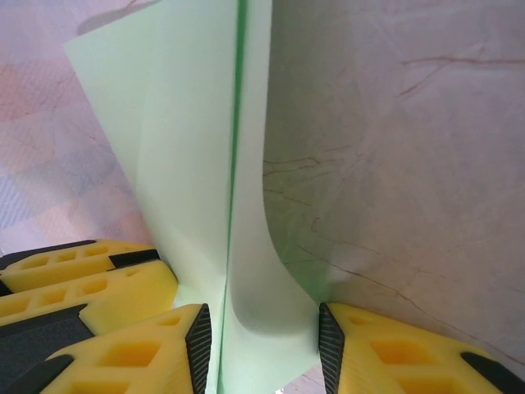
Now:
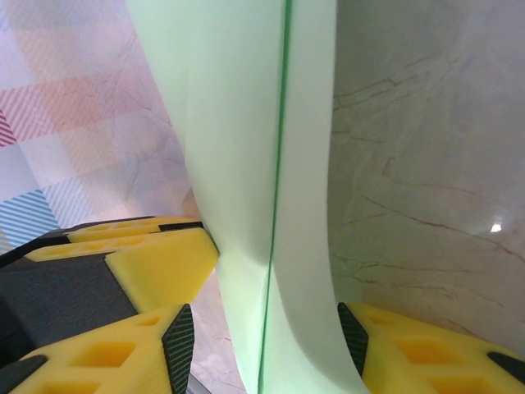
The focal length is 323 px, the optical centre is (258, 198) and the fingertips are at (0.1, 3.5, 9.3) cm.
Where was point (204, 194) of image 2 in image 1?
[160, 230]
